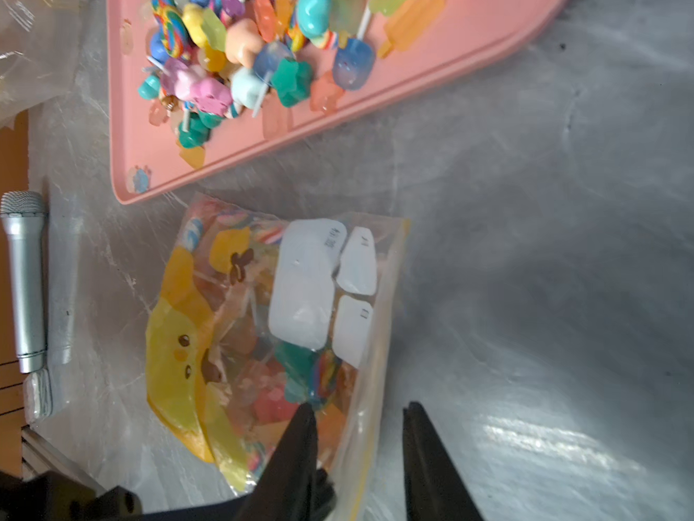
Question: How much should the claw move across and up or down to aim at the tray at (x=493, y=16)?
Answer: 51 millimetres to the right and 93 millimetres up

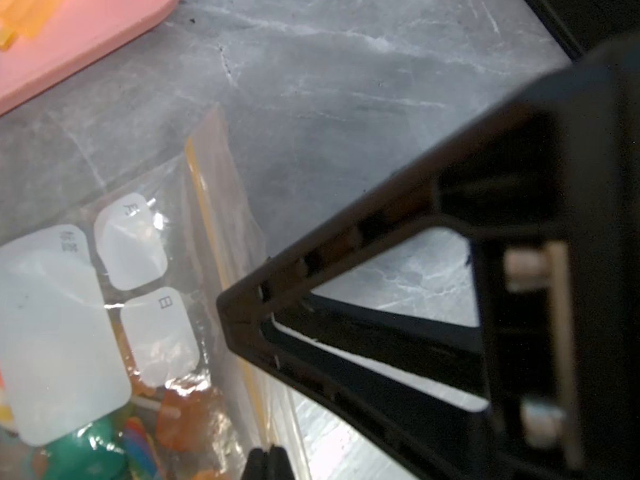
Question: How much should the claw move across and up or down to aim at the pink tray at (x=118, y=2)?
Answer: 61 millimetres to the left and 111 millimetres up

